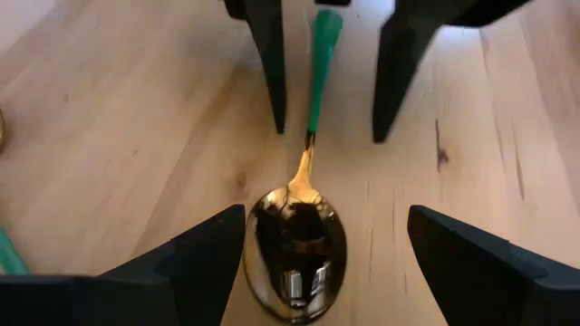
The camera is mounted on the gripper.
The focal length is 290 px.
Prompt: What is the distance between the camera and the gold bowl seen at x=294, y=249?
a. 124 millimeters
b. 240 millimeters
Response: a

Prompt: Report the depth value at the green handle seen at x=319, y=62.
a. 178 millimeters
b. 465 millimeters
c. 288 millimeters
Response: a

Prompt: How far is pixel x=382, y=62 from where the picture was taken?
a. 189 millimeters
b. 134 millimeters
Response: b

Prompt: What's the distance from my viewpoint to pixel x=436, y=240?
a. 19 millimeters
b. 82 millimeters
c. 39 millimeters
Response: b

Prompt: What's the distance from my viewpoint to pixel x=413, y=92?
a. 321 millimeters
b. 186 millimeters
c. 554 millimeters
d. 107 millimeters
Response: b

Prompt: Give me the direct distance from the green handle seen at x=319, y=62 to the gold bowl seen at x=294, y=249.
a. 113 millimeters
b. 72 millimeters
Response: a

